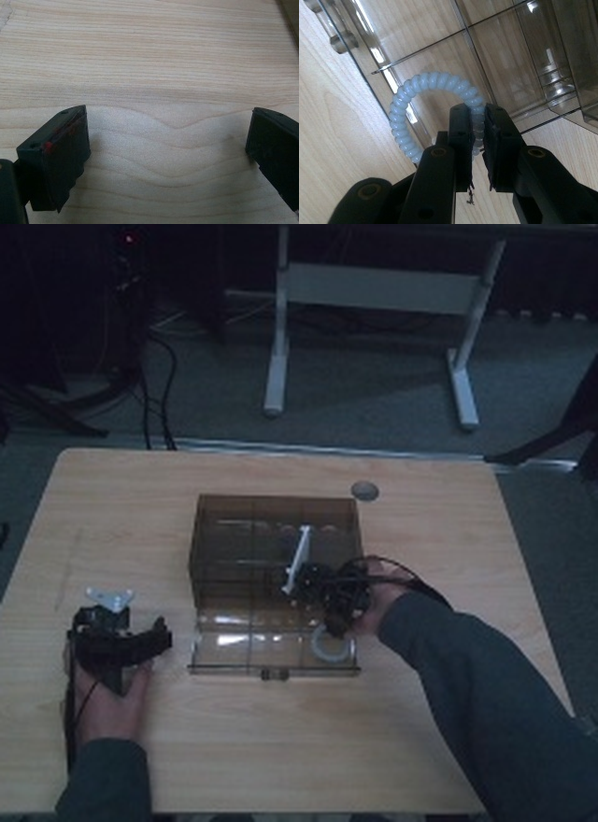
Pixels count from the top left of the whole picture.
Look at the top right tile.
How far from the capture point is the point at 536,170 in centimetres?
6.2

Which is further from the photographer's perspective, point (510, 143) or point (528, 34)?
point (528, 34)

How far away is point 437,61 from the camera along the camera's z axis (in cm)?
14.3

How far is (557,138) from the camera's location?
166mm

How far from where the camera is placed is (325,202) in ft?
0.56

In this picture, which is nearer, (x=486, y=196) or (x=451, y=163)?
(x=451, y=163)

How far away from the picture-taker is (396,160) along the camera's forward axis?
0.539 feet

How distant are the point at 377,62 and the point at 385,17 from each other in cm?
3.0

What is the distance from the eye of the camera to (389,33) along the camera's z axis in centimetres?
13.6

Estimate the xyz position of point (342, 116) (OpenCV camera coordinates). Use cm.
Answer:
(-7.8, 0.3, 15.2)

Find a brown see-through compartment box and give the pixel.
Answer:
[561,56]

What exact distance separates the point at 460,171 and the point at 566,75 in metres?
0.12

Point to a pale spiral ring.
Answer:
(406, 108)

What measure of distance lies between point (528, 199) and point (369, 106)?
123mm

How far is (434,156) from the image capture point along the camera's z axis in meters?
0.07

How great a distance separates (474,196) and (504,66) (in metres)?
0.12

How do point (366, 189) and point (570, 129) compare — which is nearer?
point (366, 189)

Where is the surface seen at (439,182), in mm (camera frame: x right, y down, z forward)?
(-3, 20, 58)

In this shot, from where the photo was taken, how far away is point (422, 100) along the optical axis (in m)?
0.15
